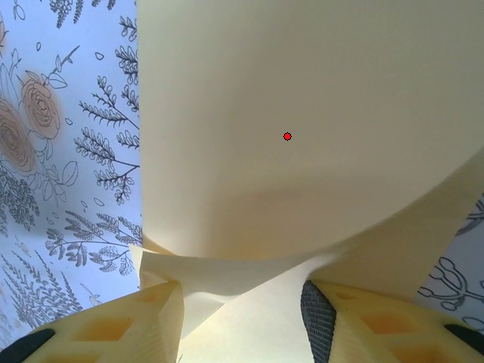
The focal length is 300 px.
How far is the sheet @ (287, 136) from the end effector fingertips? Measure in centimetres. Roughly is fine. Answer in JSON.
{"answer_cm": 5}
